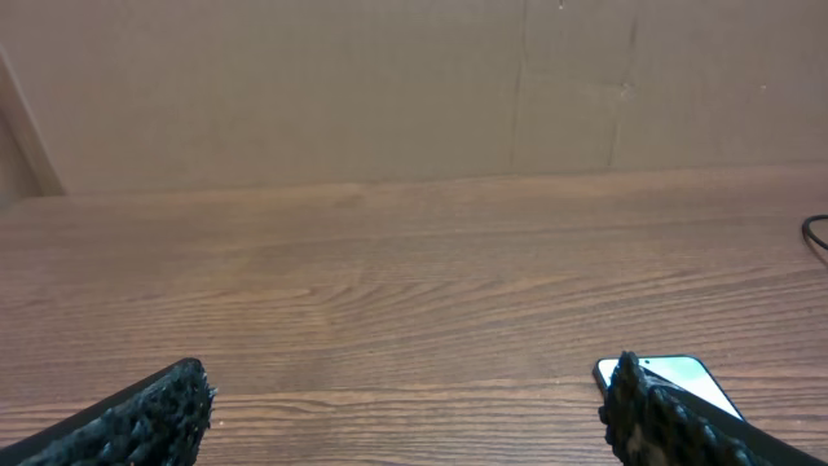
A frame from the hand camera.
How far past the fingertips, in the pointing direction, is the phone seen at (682, 369) (metres)? Return JSON.
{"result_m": 0.150}
The phone seen at (682, 369) sideways from the fingers: how far (metres)? Return JSON. Positive means right.
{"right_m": 0.188}
